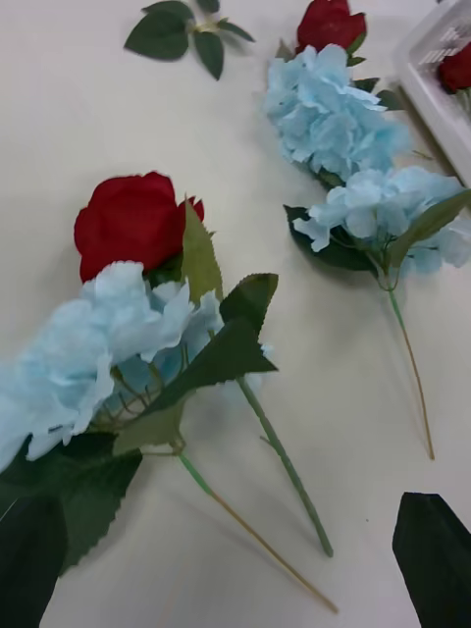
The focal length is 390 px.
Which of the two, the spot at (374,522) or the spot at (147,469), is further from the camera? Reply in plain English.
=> That's the spot at (374,522).
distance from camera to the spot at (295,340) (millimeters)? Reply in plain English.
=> 347 millimeters or so.
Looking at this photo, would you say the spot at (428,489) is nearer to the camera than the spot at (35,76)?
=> Nope.
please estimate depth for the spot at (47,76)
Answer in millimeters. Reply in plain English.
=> Close to 309 millimeters.
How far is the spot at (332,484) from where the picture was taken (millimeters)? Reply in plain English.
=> Somewhere near 319 millimeters.
